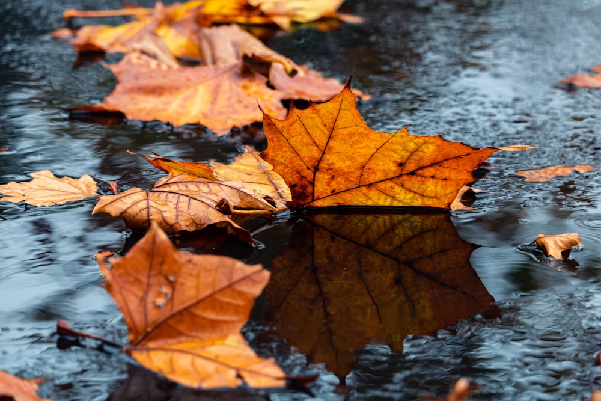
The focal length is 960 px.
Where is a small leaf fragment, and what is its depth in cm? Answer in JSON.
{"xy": [552, 172], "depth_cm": 56.9}
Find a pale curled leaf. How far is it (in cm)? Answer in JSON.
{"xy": [189, 314], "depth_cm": 38.8}
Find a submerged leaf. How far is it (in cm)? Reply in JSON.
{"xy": [363, 159], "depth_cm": 49.9}
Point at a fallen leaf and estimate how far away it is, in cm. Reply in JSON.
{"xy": [211, 85], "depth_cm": 69.5}
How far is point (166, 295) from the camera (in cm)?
38.9
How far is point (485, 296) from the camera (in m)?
0.437
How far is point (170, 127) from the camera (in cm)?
66.2
